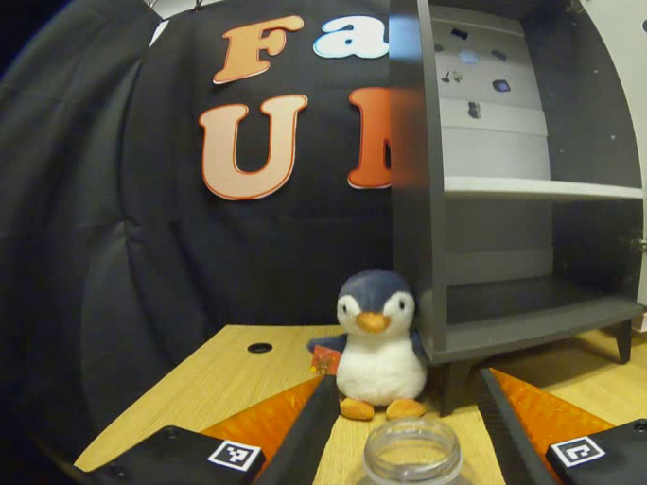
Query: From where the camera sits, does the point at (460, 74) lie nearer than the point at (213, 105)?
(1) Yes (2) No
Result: (1)
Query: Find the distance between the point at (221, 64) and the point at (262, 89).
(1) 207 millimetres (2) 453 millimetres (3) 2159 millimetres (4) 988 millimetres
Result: (1)
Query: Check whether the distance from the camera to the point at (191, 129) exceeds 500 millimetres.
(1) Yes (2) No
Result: (1)
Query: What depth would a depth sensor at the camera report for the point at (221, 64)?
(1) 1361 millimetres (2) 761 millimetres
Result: (2)
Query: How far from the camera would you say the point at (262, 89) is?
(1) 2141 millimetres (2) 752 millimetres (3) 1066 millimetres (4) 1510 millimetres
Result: (2)
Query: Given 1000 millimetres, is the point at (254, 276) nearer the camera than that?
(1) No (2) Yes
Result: (2)
